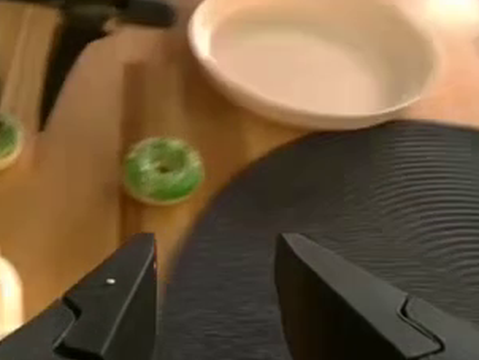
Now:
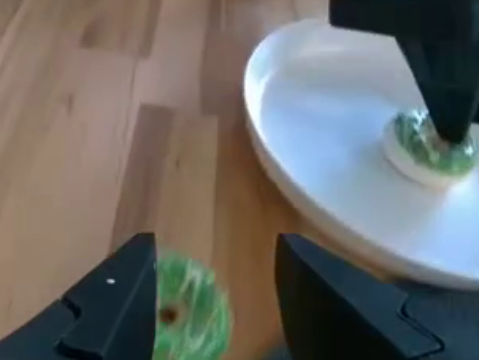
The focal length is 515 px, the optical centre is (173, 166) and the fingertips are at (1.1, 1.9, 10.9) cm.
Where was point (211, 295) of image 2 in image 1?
[187, 153]
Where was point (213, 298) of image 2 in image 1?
[188, 154]
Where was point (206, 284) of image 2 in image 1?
[182, 147]
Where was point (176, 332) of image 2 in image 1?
[167, 174]
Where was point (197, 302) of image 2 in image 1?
[177, 157]
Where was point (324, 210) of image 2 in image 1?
[264, 100]
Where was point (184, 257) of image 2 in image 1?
[165, 137]
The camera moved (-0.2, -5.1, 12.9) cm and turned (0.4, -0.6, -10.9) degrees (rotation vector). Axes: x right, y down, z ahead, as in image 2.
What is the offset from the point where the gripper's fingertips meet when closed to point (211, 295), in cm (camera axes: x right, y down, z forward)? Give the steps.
In image 1: (187, 153)
Lens distortion: small
Without the rotation = (187, 153) rotated by (-0.4, 0.6, 10.9) degrees = (194, 160)
Parallax in y = 160 - 295 = -135 px
Pixels from centre = 160 - 166 = -6 px
Depth = (focal length × move down - pixels from centre × move ahead) / parallax = (515 × (-5.1) - (-6) × 12.9) / (-135) = (-2626.5 - (-77.4)) / (-135) = -2549.1 / (-135) = 18.9 cm
Right of the camera = (x - centre x) × depth / focal length = (211 - 173) × 18.9 / 515 = 1.4 cm
Down from the camera = (y - centre y) × depth / focal length = (295 - 166) × 18.9 / 515 = 4.7 cm
From the fingertips = (right, down, depth) - fingertips = (1.4, 4.7, 18.9) - (1.1, 1.9, 10.9) = (0.3, 2.8, 8.0) cm
Is that point where the fingertips would close? no
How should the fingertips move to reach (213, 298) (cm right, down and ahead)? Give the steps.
In image 1: (188, 154)
Lens distortion: small
Without the rotation = (188, 154) rotated by (-0.4, 0.6, 10.9) degrees = (195, 161)
Parallax in y = 161 - 298 = -137 px
Pixels from centre = 161 - 166 = -5 px
Depth = (focal length × move down - pixels from centre × move ahead) / parallax = (515 × (-5.1) - (-5) × 12.9) / (-137) = (-2626.5 - (-64.5)) / (-137) = -2562 / (-137) = 18.7 cm
Right of the camera = (x - centre x) × depth / focal length = (213 - 173) × 18.7 / 515 = 1.5 cm
Down from the camera = (y - centre y) × depth / focal length = (298 - 166) × 18.7 / 515 = 4.8 cm
From the fingertips = (right, down, depth) - fingertips = (1.5, 4.8, 18.7) - (1.1, 1.9, 10.9) = (0.4, 2.9, 7.8) cm
Is that point where the fingertips would close? no
